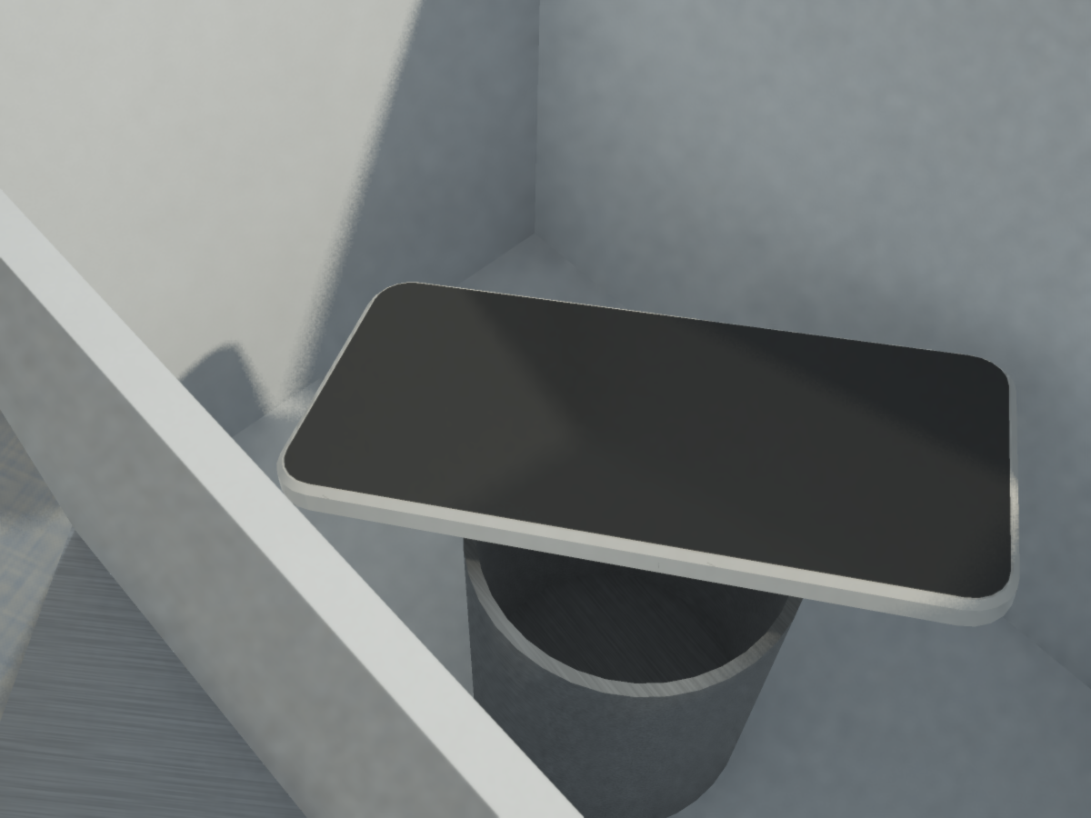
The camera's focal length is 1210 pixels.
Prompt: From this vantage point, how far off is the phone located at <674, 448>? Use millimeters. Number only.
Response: 269

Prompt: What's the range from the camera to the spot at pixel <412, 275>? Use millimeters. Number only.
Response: 419

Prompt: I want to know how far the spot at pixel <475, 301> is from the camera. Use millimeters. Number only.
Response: 311

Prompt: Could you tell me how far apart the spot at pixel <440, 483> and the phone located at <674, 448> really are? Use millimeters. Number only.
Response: 52

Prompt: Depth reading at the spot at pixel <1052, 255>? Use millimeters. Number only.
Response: 279

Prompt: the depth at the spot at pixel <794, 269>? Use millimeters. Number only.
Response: 354

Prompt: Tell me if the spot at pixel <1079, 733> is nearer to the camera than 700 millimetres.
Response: yep

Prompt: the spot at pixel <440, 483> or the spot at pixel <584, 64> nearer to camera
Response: spot at pixel <440, 483>

